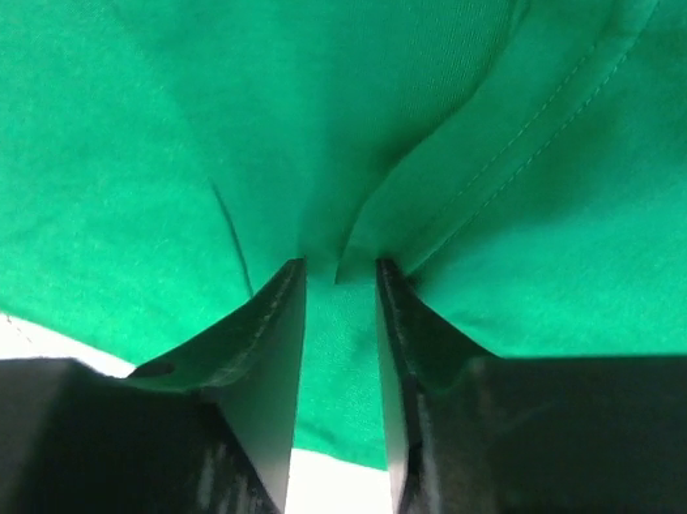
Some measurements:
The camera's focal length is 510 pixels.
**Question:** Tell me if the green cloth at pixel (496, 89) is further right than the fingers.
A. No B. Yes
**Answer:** B

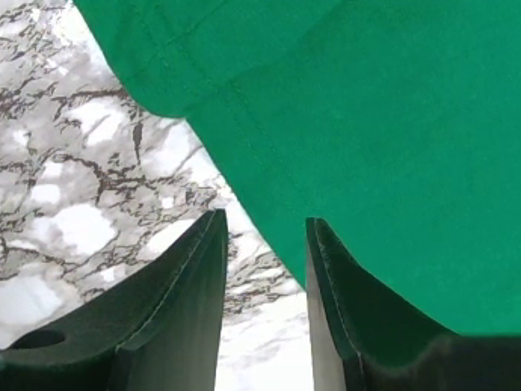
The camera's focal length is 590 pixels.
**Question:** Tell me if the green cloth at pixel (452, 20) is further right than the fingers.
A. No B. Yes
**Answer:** B

